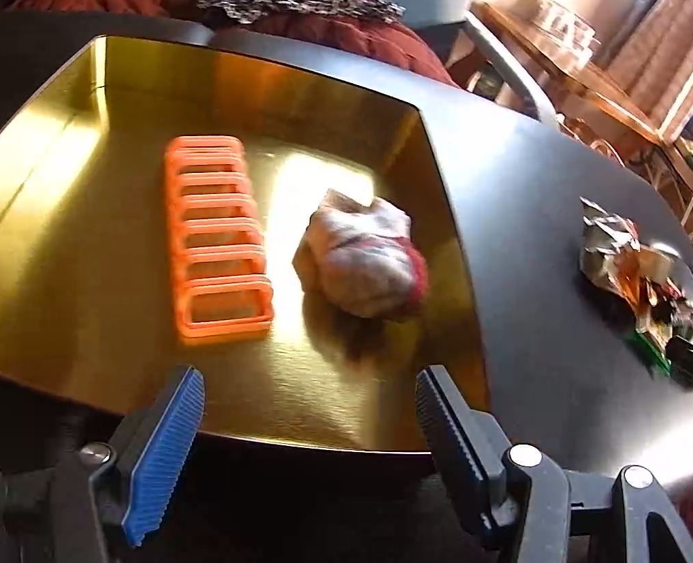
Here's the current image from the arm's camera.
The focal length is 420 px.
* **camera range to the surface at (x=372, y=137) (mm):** 346
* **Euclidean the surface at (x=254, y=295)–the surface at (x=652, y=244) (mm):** 595
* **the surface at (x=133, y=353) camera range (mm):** 187
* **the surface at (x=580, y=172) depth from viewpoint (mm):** 529
